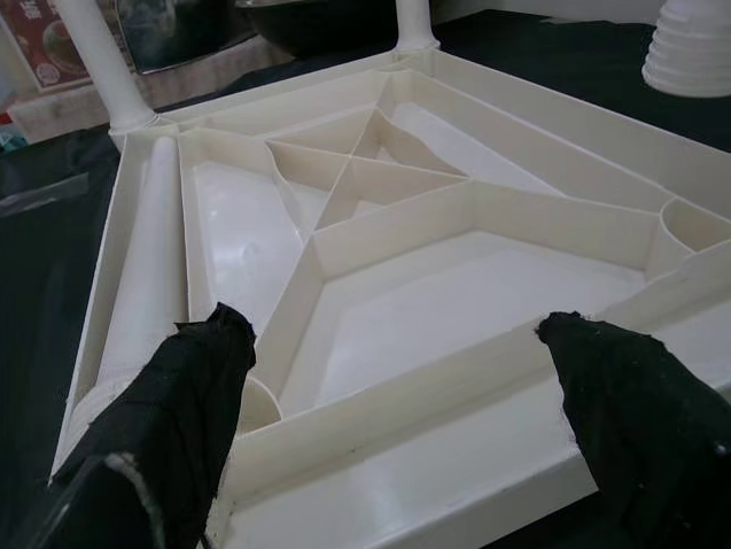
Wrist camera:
What is the Euclidean distance between the spot at 12,258 and the spot at 690,445 in cm? A rough figure will do. Answer: 42 centimeters
Find the depth of the spot at 118,227. Answer in cm. A rough figure will do. Answer: 29 centimeters
Which would the camera see as farther away: the spot at 12,258 or the spot at 433,176? Answer: the spot at 12,258
Given the spot at 313,387 and the spot at 690,445, return the one closer to the camera. Answer: the spot at 690,445
Is the spot at 59,372 more in the foreground than the spot at 146,392? True or false? Answer: false
What distance is there between the spot at 146,392 and the spot at 118,227 in cm? A rough figure will do. Answer: 26 centimeters
